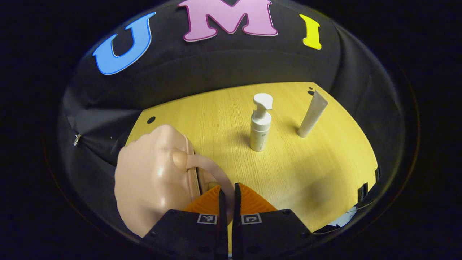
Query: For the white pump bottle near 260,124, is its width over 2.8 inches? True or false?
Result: False.
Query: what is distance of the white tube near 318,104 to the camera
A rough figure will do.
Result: 22 centimetres.
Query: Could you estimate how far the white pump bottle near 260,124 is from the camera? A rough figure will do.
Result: 23 centimetres.
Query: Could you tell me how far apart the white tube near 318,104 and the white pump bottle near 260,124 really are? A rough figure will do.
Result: 16 centimetres.
